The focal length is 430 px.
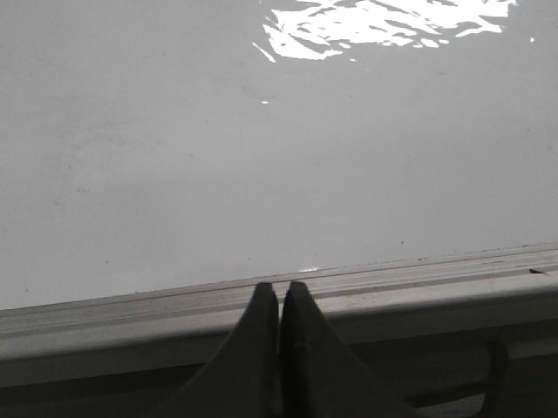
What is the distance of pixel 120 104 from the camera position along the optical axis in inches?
7.45

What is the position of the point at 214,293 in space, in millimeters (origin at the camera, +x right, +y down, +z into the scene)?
(-27, 41, 175)

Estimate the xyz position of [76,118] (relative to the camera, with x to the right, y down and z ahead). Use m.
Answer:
(-0.088, -0.032, 0.188)

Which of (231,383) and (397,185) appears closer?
(231,383)

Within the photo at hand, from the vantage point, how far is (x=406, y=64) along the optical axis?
198mm

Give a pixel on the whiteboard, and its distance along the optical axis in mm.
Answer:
[262,174], 184 mm

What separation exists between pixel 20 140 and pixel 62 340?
3.40 inches

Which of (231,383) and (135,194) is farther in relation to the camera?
(135,194)

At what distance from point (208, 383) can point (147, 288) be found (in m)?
0.12

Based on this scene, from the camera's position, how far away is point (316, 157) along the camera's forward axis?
7.30 inches

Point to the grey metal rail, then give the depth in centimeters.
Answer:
(418,292), 17.2 centimeters

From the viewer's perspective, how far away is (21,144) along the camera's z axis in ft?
0.61

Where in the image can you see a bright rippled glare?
(384, 21)

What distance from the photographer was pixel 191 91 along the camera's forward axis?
0.623 ft

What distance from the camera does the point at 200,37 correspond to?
0.636 feet

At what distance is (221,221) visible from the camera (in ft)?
0.59

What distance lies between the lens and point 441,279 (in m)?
0.17

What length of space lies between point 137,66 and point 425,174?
0.14 meters

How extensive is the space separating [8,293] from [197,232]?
0.08 m

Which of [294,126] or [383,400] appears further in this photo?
[294,126]
